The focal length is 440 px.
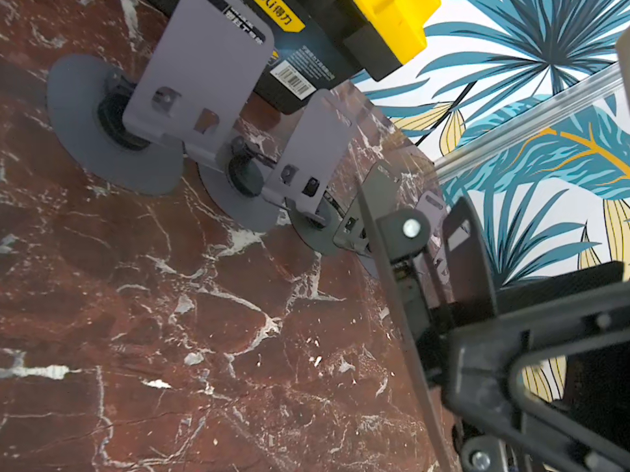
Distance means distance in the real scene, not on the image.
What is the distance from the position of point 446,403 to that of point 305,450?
0.259m

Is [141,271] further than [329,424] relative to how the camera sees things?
No

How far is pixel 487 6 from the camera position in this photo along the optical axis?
2.032 ft

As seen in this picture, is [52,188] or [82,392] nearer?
[82,392]

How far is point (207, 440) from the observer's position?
0.258 m

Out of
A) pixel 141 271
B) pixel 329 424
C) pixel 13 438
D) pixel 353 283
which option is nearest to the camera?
pixel 13 438

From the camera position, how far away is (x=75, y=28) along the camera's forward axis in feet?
1.001

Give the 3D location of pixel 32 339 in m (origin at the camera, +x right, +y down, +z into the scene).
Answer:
(-0.123, 0.044, 0.215)

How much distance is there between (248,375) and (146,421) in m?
0.076

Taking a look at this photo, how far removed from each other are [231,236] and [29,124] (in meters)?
0.131

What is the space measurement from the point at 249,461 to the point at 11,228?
17.3 cm

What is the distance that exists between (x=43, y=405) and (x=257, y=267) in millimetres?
167

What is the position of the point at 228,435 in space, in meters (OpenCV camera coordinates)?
(-0.051, 0.115, 0.269)

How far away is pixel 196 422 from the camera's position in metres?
0.258

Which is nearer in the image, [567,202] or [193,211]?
[193,211]

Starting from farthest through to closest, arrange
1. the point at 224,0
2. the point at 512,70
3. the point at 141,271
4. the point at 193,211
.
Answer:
1. the point at 512,70
2. the point at 193,211
3. the point at 141,271
4. the point at 224,0

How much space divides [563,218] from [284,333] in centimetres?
64.2

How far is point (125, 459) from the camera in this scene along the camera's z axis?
0.221 meters

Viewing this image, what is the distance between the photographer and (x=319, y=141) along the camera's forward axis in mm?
333

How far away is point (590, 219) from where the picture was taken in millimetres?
722

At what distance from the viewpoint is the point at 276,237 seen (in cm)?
38.2

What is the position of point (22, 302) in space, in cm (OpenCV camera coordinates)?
(-12.8, 2.9, 21.8)

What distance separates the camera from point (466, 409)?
0.265 feet
